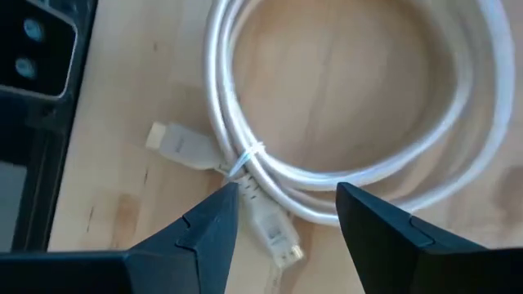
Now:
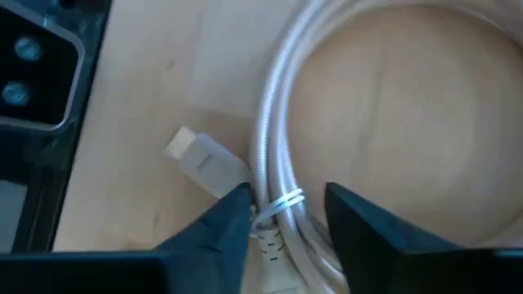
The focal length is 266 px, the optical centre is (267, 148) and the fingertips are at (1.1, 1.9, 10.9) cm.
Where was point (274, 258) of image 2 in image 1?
[253, 197]
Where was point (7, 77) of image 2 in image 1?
[17, 53]
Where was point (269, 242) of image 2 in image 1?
[245, 186]
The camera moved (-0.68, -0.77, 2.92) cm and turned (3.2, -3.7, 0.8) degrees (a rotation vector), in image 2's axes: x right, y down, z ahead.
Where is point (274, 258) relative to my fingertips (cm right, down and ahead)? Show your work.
In image 1: (253, 197)
Lens distortion: small
With the camera's turn undone = (253, 197) rotated by (-3.2, 3.7, -0.8) degrees = (271, 213)
Parallax in y = 213 − 258 = -45 px
Pixels from centre = 213 − 148 = 65 px
Depth = (focal length × move down − pixels from centre × move ahead) / parallax = (266 × (-0.77) − 65 × 2.92) / (-45) = (-204.82 − 189.8) / (-45) = -394.62 / (-45) = 8.8 cm
Right of the camera = (x − centre x) × depth / focal length = (274 − 267) × 8.8 / 266 = 0.2 cm
Down from the camera = (y − centre y) × depth / focal length = (258 − 148) × 8.8 / 266 = 3.6 cm
From the fingertips = (right, down, depth) − fingertips = (0.2, 3.6, 8.8) − (1.1, 1.9, 10.9) = (-0.9, 1.7, -2.1) cm
Would the fingertips close on that exact spot? maybe
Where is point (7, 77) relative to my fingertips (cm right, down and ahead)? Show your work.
In image 1: (17, 53)
Lens distortion: small
With the camera's turn undone = (17, 53) rotated by (-3.2, 3.7, -0.8) degrees = (50, 77)
Parallax in x = 50 − 7 = 43 px
Pixels from centre = 50 − 267 = -217 px
Depth = (focal length × move right − pixels from centre × move ahead) / parallax = (266 × (-0.68) − (-217) × 2.92) / 43 = (-180.88 − (-633.64)) / 43 = 452.76 / 43 = 10.5 cm
Right of the camera = (x − centre x) × depth / focal length = (7 − 267) × 10.5 / 266 = -10.3 cm
Down from the camera = (y − centre y) × depth / focal length = (77 − 148) × 10.5 / 266 = -2.8 cm
From the fingertips = (right, down, depth) − fingertips = (-10.3, -2.8, 10.5) − (1.1, 1.9, 10.9) = (-11.4, -4.7, -0.4) cm
Would the fingertips close on that exact spot? no
